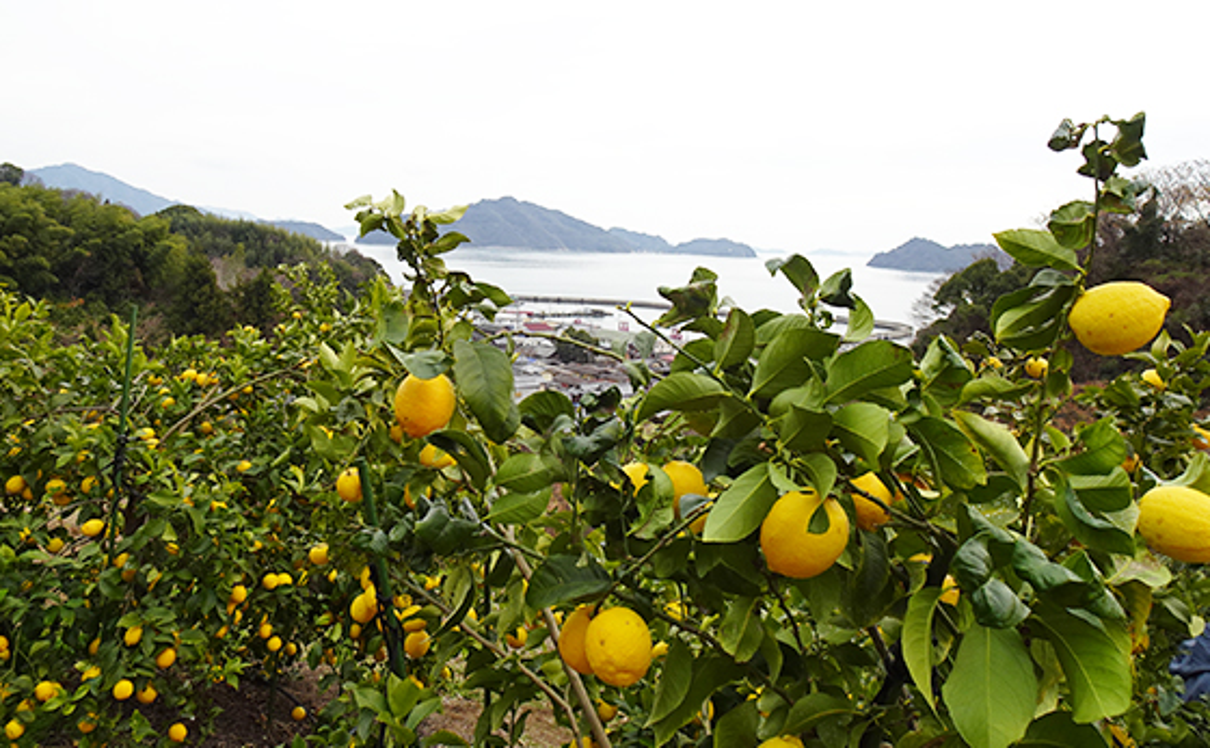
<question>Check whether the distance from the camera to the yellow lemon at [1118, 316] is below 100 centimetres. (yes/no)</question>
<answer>yes</answer>
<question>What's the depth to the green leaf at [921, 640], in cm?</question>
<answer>about 62.2 centimetres</answer>
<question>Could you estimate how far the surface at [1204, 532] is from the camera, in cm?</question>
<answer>about 63.1 centimetres</answer>
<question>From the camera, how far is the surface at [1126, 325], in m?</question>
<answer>about 0.664 metres</answer>
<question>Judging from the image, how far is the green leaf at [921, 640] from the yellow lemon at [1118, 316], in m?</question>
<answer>about 0.326 metres</answer>
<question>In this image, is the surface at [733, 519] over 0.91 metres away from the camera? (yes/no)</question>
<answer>no</answer>
